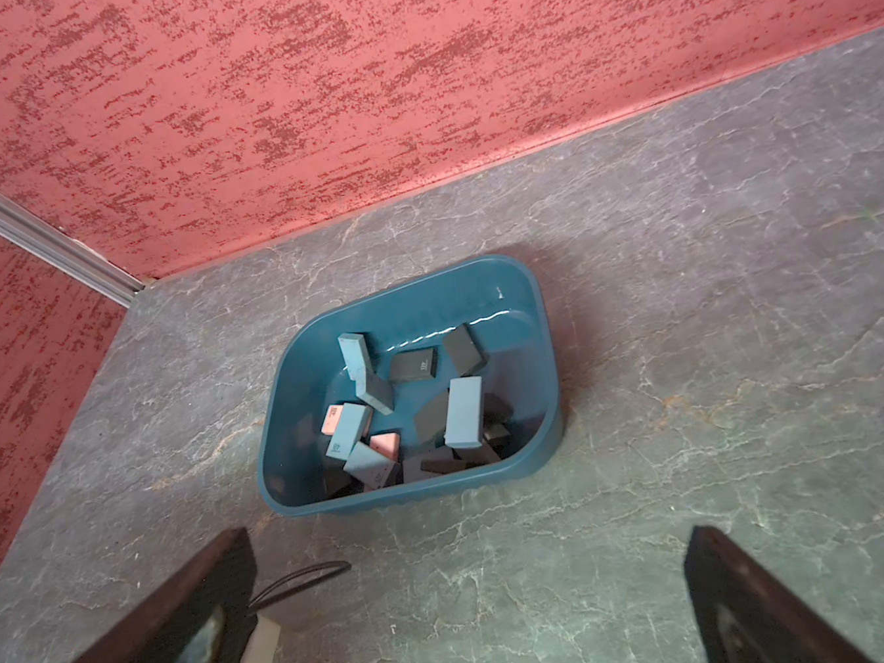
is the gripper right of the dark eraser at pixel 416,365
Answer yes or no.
Yes.
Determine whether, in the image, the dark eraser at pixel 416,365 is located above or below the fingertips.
In the image, the dark eraser at pixel 416,365 is above the fingertips.
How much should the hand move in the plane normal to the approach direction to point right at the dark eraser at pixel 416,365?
The in-plane displacement from the gripper axis to the dark eraser at pixel 416,365 amounts to 2.0 in left and 5.4 in down.
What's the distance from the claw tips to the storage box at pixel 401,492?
Measured at the fingertips, my distance to the storage box at pixel 401,492 is 8.1 in.
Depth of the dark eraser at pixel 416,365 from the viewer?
The dark eraser at pixel 416,365 sits 16.0 in from the camera.
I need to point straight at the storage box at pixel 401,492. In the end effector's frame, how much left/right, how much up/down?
The in-plane displacement from the gripper axis to the storage box at pixel 401,492 amounts to 1.8 in left and 5.5 in down.
